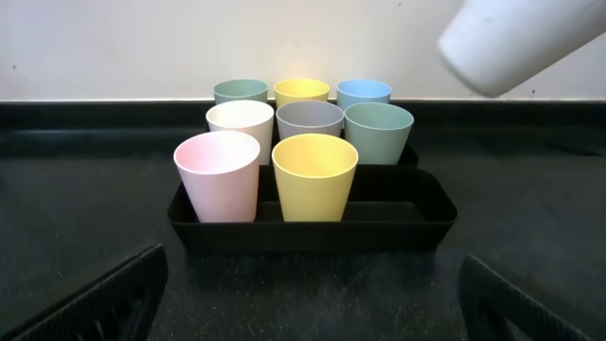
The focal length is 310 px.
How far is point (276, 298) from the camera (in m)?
0.249
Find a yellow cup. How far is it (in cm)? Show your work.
Position in the image: (314, 157)
Edge pixels: (314, 133), (316, 220)
Span in the image = √((316 - 314)² + (220 - 133)²) = 87 px
Actual span ≈ 8.0 cm
Distance from the camera = focal length · actual span / span in the image = 310 · 8.0 / 87 = 28.5 cm
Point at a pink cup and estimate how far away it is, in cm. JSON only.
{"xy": [218, 155], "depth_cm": 30.5}
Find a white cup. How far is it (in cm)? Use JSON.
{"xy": [507, 37], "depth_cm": 16.0}
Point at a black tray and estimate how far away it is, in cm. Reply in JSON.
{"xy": [401, 211], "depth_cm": 33.8}
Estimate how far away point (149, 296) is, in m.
0.088
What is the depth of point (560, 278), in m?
0.265
